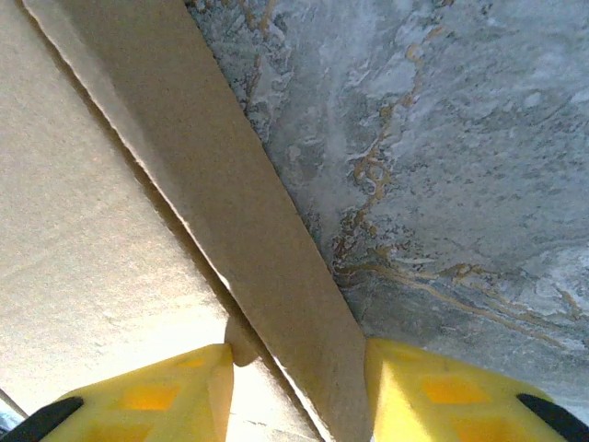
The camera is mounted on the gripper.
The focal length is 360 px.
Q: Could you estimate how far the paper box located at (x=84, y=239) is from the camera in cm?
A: 9.5
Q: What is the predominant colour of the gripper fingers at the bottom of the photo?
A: The gripper fingers are predominantly yellow.
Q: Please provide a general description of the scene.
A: The photo shows a close view of a brown cardboard object, with an edge running diagonally beside a grey marbled surface with brownish veins. Two yellow gripper fingers enter from the bottom of the frame. Bright light falls on the left part of the cardboard.
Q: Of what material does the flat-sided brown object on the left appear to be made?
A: Corrugated cardboard
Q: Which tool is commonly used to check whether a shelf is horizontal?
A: A spirit level
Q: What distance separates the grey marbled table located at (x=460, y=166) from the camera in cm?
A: 8.6
